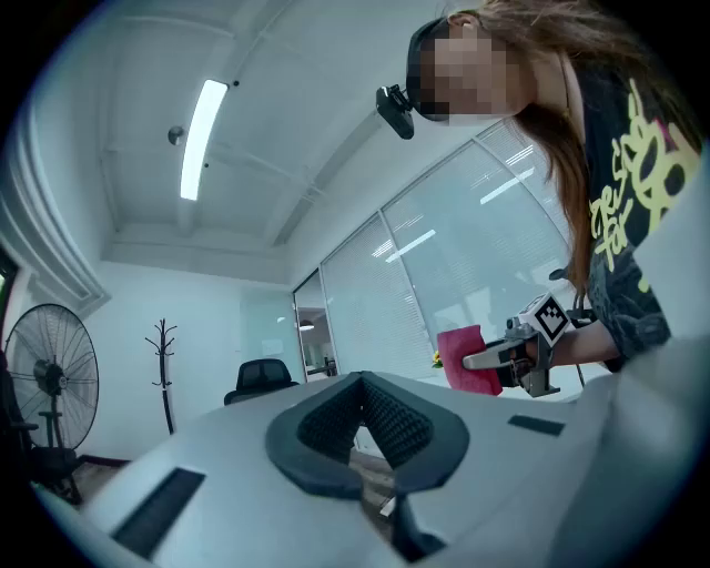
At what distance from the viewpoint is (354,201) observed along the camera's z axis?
1.88 metres

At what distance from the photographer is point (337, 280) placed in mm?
1968

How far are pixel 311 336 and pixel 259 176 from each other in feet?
8.88

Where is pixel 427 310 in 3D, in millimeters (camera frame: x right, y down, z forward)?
(540, 183, 1192)

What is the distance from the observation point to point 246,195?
2057mm

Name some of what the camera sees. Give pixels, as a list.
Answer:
- long white ceiling strip light [202,138]

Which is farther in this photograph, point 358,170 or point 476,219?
point 358,170

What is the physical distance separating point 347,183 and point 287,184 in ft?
2.88

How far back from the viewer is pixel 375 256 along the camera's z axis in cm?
160.1

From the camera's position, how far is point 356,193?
1.87 m

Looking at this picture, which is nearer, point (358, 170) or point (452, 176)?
point (452, 176)

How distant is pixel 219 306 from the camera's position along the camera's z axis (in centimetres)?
190.9

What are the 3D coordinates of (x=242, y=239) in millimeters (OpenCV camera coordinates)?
(-2018, -836, 2604)

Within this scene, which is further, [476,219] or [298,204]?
[298,204]

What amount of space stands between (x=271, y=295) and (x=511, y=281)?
2875 mm

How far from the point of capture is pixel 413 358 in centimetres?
122.5

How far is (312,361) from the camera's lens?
2812 mm

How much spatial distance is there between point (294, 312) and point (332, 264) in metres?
1.16
